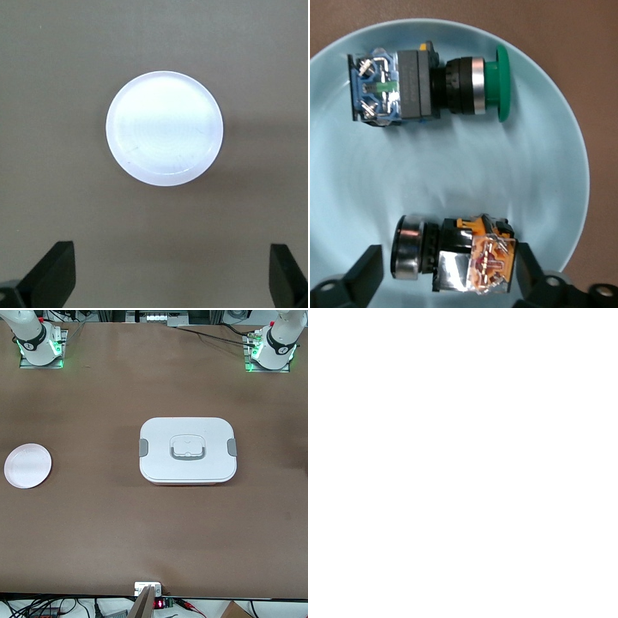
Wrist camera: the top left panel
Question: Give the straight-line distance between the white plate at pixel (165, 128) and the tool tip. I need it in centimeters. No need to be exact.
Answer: 38cm.

